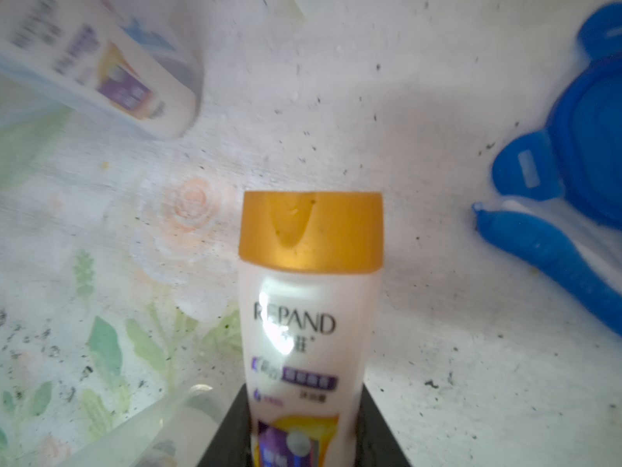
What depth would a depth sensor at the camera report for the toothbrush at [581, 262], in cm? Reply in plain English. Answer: The distance between the lens and the toothbrush at [581, 262] is 12.8 centimetres.
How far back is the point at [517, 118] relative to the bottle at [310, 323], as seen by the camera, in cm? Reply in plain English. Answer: The camera's distance to the point at [517, 118] is greater than its distance to the bottle at [310, 323] by 7.7 centimetres.
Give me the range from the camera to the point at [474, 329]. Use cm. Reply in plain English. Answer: In camera coordinates, the point at [474, 329] has a depth of 14.6 centimetres.
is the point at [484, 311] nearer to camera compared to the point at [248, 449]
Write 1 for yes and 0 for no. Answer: 0
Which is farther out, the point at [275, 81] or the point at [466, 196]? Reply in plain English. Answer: Depth comparison of the point at [275, 81] and the point at [466, 196]: the farther is the point at [275, 81].
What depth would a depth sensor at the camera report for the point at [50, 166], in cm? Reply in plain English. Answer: The point at [50, 166] lies at roughly 21.8 centimetres from the camera.
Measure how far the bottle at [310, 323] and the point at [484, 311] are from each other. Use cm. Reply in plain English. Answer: Measured in 3D, the distance from the bottle at [310, 323] to the point at [484, 311] is 12.2 centimetres.
